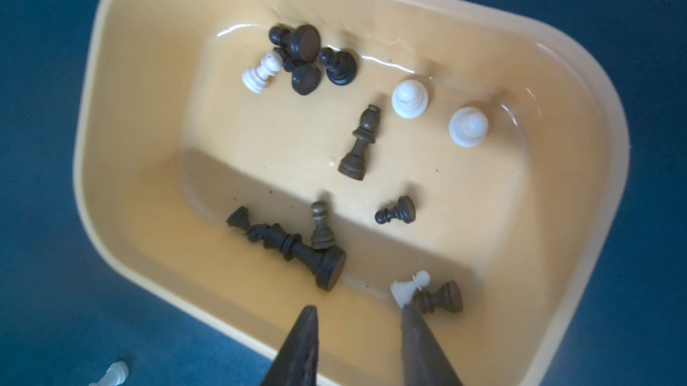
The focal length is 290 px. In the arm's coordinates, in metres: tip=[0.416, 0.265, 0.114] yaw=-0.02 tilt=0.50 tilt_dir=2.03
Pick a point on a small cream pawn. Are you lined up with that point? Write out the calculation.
Small cream pawn: pixel (403, 289)
Where the gripper would land: (386, 243)
Offset right in the picture ~ 0.011 m
Offset up in the picture ~ -0.025 m
Picture right, in the arm's axes = (cos(yaw), sin(yaw)) = (cos(-0.02), sin(-0.02)) = (1.000, -0.020)
Picture up, in the arm's axes = (-sin(yaw), cos(yaw)) = (0.020, 1.000)
Move = offset right * picture right + offset up * picture up = 0.011 * (1.000, -0.020) + (-0.025) * (0.020, 1.000) = (0.010, -0.025) m
New position = tip + move = (0.416, 0.265) + (0.010, -0.025) = (0.426, 0.240) m
Length of the move = sqrt(0.010**2 + (-0.025)**2) = 0.027 m
Lined up (within 0.02 m)? 0.027 >= 0.02, so no
